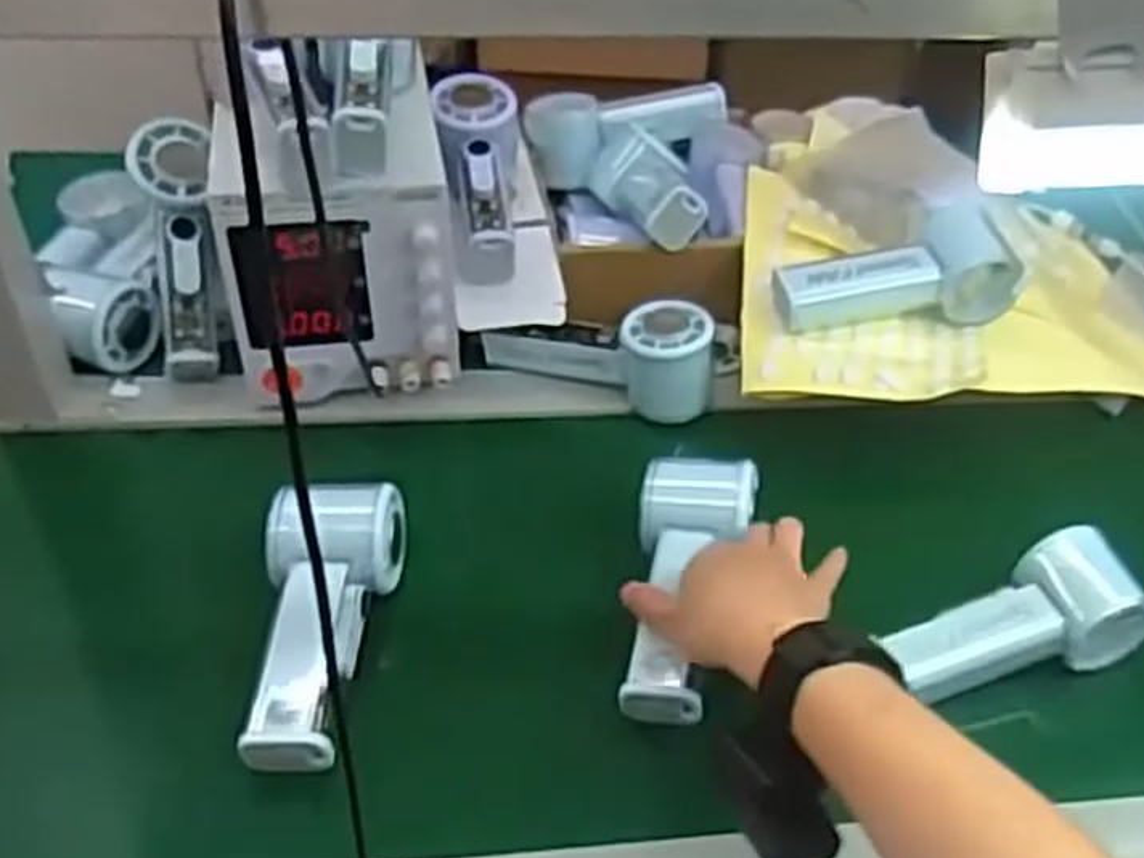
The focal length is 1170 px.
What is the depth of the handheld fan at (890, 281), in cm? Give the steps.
Endpoints: (788, 330), (1009, 239)
True span ≈ 15.3 cm
Apparent span = √((1009 − 788)² + (330 − 239)²) = 239 px
Depth = focal length × true span ÷ apparent span = 1170 × 15.3 ÷ 239 = 74.9 cm
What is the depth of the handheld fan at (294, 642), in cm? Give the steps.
Endpoints: (343, 483), (305, 773)
True span ≈ 14.4 cm
Apparent span = √((343 − 305)² + (773 − 483)²) = 292 px
Depth = focal length × true span ÷ apparent span = 1170 × 14.4 ÷ 292 = 57.7 cm
